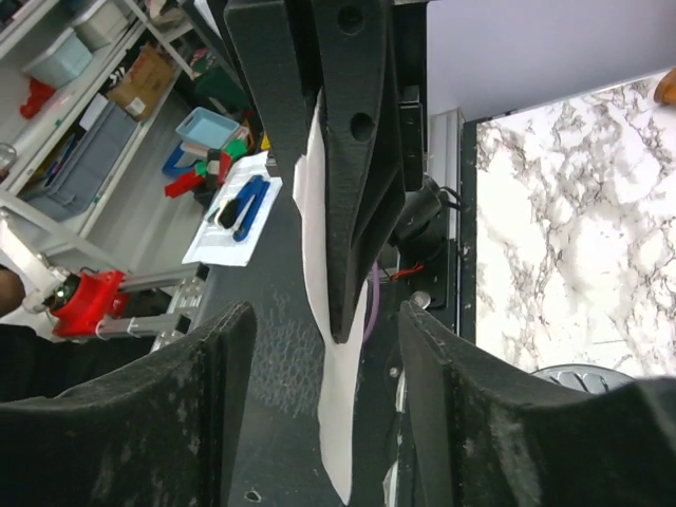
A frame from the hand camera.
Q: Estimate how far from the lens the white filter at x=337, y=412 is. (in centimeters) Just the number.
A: 14.7
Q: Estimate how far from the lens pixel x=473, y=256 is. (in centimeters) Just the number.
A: 56.5
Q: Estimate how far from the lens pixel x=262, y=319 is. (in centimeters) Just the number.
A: 69.6
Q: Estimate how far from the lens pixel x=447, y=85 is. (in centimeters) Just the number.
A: 70.1
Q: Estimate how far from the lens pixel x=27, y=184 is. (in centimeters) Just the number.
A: 174.1
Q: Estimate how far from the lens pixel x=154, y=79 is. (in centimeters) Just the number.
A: 223.5
